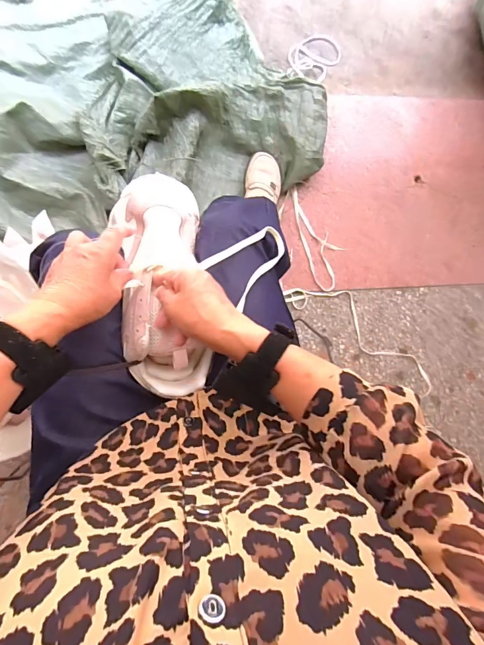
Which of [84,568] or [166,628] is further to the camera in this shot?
[84,568]

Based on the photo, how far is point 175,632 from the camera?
0.531ft

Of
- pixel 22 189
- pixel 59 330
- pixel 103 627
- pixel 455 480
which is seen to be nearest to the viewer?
pixel 103 627

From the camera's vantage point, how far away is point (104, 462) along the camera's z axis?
1.095ft

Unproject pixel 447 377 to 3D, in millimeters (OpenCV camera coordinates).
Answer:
(558, 150, 1005)

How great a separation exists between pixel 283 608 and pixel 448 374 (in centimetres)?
99.6

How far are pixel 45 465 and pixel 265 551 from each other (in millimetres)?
300

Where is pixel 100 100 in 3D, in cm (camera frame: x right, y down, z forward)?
(-32.6, -51.0, 85.0)

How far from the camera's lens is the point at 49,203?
2.725 ft

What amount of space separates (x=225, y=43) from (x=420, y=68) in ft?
1.818

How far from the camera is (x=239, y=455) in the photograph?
1.163 ft

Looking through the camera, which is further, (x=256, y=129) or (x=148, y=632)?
(x=256, y=129)

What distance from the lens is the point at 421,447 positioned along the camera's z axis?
267mm

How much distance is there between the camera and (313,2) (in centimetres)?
97.4

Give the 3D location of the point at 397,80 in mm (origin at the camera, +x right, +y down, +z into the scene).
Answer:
(430, -672, 1026)

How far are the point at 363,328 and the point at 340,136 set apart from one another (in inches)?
19.71

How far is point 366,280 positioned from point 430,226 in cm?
19.8

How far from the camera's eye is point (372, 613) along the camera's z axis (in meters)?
0.168

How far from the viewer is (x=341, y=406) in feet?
0.948

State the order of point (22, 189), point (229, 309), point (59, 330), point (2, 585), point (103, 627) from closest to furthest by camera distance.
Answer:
point (103, 627) → point (2, 585) → point (59, 330) → point (229, 309) → point (22, 189)

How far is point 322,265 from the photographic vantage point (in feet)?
3.073

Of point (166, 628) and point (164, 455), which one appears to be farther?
point (164, 455)

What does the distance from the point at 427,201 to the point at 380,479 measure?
856 mm
